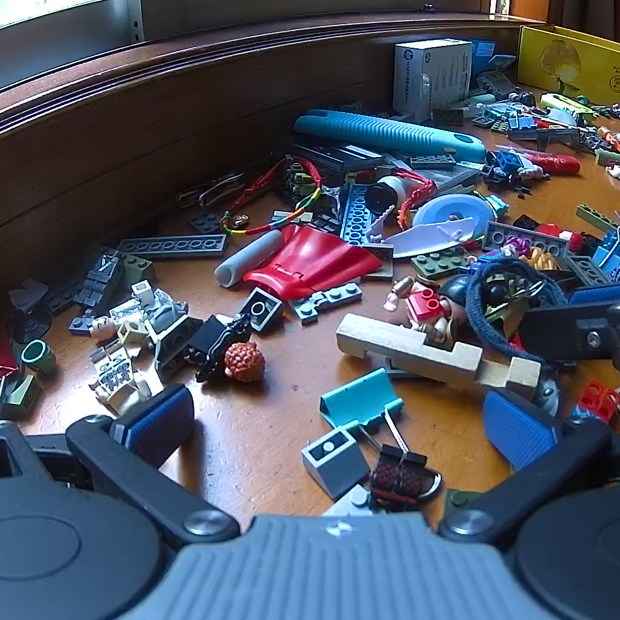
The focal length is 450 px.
Q1. Measure the width of the teal clip at (360, 399) from the image. Report lengths in mm. Roughly is fine. Return JSON.
A1. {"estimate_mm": 17}

Q2. Quick one: the grey brick at (334, 459) or the teal clip at (360, 399), which is farther out from the camera? Return JSON.
A2. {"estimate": "teal clip"}

